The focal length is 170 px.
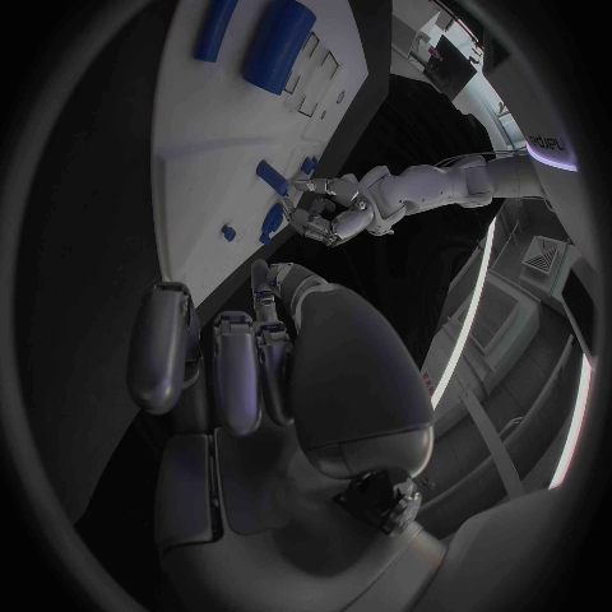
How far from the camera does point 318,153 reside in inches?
12.48

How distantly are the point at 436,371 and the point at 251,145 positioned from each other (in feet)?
10.403

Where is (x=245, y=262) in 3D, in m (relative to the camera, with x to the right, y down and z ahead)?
(-0.128, -0.080, 0.375)

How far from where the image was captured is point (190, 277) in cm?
17.6

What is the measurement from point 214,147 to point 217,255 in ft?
0.425

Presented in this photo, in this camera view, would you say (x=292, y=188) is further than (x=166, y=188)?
Yes

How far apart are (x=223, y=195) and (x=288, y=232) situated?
1.549 feet

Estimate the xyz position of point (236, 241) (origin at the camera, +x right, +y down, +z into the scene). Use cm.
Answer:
(-10.0, -7.9, 24.7)

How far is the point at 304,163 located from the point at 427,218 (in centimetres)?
107.8

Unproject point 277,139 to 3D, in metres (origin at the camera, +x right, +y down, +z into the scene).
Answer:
(-0.030, -0.166, 0.176)

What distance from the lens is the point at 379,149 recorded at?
64.2cm

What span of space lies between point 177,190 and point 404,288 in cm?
108.4

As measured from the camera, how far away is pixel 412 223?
0.890 meters

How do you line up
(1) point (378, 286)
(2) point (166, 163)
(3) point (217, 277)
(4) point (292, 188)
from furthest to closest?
(1) point (378, 286) → (4) point (292, 188) → (3) point (217, 277) → (2) point (166, 163)

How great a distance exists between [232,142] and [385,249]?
914 millimetres

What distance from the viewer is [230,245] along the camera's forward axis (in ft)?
0.766

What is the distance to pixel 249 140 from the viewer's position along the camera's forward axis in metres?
0.135

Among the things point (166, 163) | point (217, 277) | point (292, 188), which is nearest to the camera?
point (166, 163)

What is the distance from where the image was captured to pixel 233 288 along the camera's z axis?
42.4 cm

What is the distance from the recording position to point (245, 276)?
45.0 centimetres

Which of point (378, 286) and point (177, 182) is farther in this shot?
point (378, 286)

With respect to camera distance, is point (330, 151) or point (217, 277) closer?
point (217, 277)

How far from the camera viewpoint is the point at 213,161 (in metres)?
0.106
